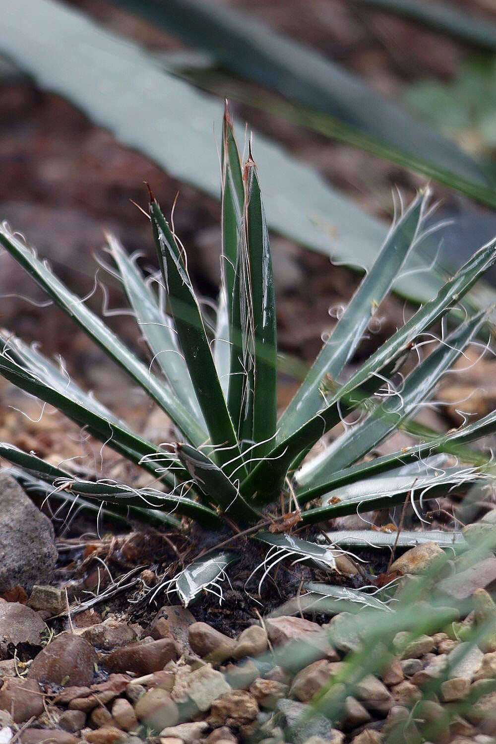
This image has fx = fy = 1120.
Prompt: how much deeper in the frame is point <121, 72> than the gray rock located at <172, 626>
Response: 12.1 cm

Prompt: Estimate the camera's range to the brown rock located at <142, 657>.
Response: 37.8 cm

Prompt: Estimate the distance between the camera and the narrow pointed leaf located at <194, 339>.
Response: 38.1 cm

Prompt: Estimate the distance between the camera and the green leaf located at <254, 324>.
Response: 39.5 cm

Prompt: What is the true 3D distance from the gray rock located at <172, 626> to the narrow pointed leaf located at <194, 339>?
Response: 10.0 cm

